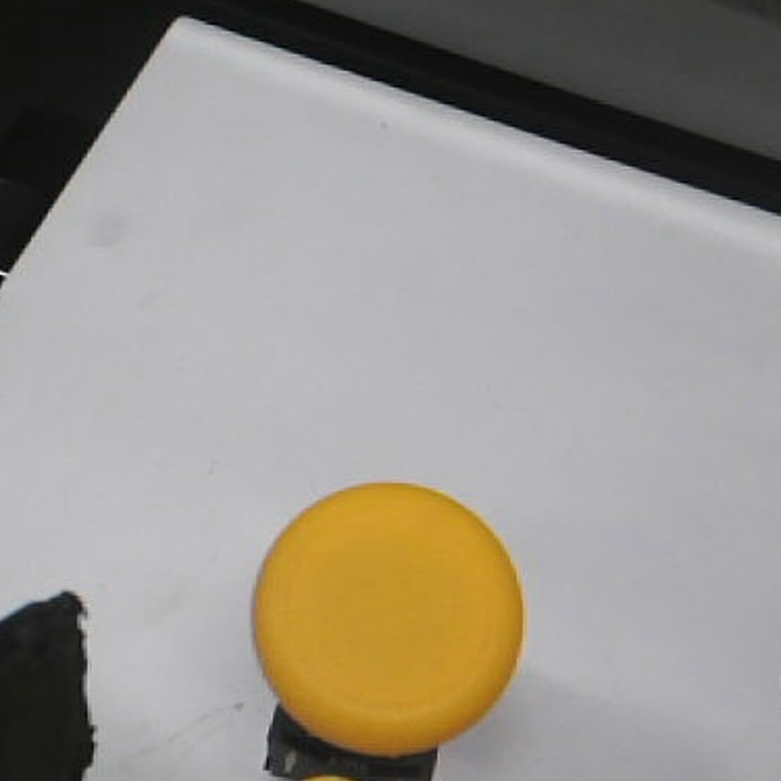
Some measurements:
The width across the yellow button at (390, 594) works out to 1.5 in.
